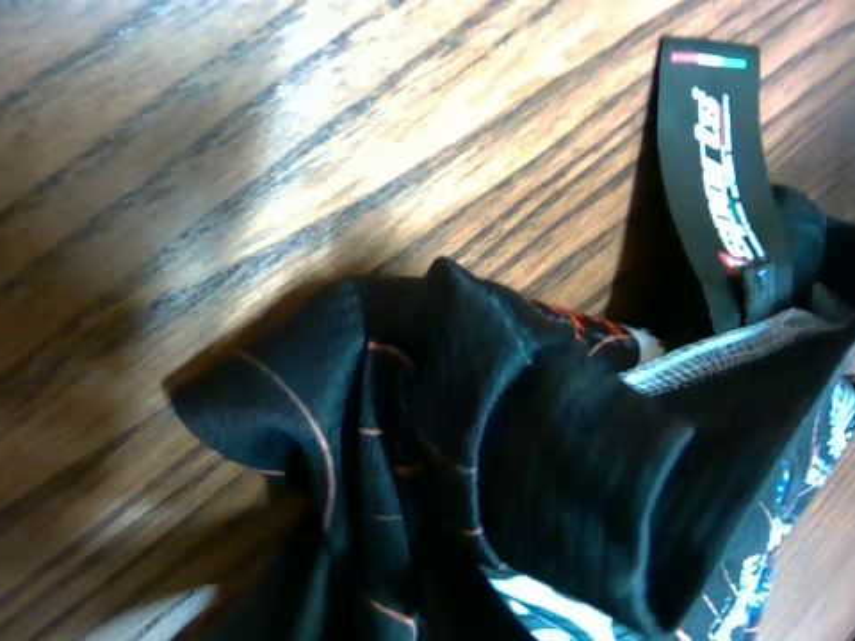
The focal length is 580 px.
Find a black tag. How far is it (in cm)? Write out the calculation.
Location: (713, 166)
Opposite edges: (699, 42), (742, 325)
Apparent size = √((742 − 699)² + (325 − 42)²) = 286 px
Physical size ≈ 5.2 cm
Distance = focal length × physical size / apparent size = 580 × 5.2 / 286 = 10.5 cm
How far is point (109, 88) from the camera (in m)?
0.061
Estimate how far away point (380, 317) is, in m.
0.078
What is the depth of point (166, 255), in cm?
7.0
